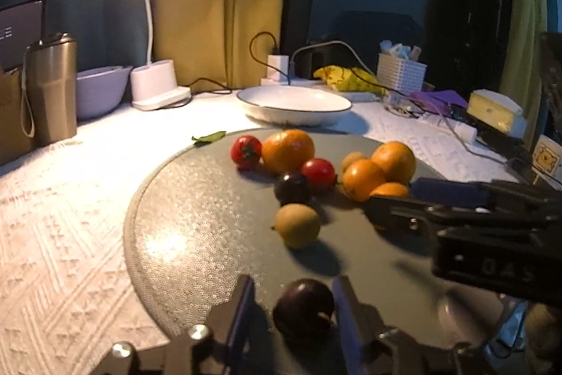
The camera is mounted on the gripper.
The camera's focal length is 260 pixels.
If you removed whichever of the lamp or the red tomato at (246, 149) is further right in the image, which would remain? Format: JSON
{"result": "the lamp"}

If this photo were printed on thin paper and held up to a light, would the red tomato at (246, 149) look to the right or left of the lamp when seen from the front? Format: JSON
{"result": "right"}

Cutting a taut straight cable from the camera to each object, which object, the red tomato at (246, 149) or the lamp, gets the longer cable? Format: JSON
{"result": "the lamp"}

